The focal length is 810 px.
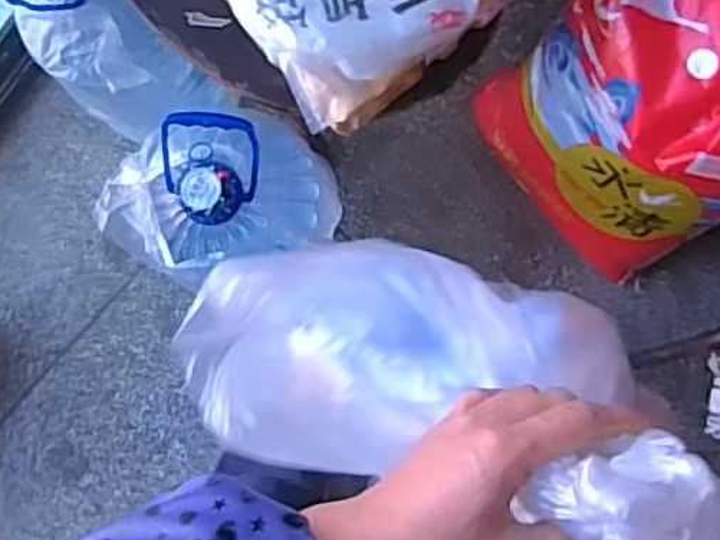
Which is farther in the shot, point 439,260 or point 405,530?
point 439,260

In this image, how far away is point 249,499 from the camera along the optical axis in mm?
361

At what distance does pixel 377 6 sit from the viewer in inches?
28.22

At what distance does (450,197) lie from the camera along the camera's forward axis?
129.2cm

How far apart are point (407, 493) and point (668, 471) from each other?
0.103 meters

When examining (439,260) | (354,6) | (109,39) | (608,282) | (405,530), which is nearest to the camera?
(405,530)

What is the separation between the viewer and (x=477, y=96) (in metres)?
1.272

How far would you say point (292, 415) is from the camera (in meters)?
0.484

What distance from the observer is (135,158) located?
3.113 ft

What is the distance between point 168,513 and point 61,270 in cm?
100.3

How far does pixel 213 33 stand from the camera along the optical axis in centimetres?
86.5

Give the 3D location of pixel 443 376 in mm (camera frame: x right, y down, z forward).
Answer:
(41, 56, 437)

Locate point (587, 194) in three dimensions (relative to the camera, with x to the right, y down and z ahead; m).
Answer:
(0.280, -0.096, 1.065)

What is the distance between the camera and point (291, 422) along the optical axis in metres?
0.489

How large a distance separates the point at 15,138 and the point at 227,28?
1.971 feet

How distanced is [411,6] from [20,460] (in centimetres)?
99.7

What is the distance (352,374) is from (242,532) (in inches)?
4.56

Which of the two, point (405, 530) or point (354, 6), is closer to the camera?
point (405, 530)

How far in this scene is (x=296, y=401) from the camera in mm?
477

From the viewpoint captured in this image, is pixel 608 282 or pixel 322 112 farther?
pixel 608 282

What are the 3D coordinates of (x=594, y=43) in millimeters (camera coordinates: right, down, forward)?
(254, -253, 932)

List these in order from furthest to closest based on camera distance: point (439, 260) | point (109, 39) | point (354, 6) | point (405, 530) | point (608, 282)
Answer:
point (608, 282) → point (109, 39) → point (354, 6) → point (439, 260) → point (405, 530)

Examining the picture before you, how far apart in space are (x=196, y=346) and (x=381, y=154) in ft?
2.489
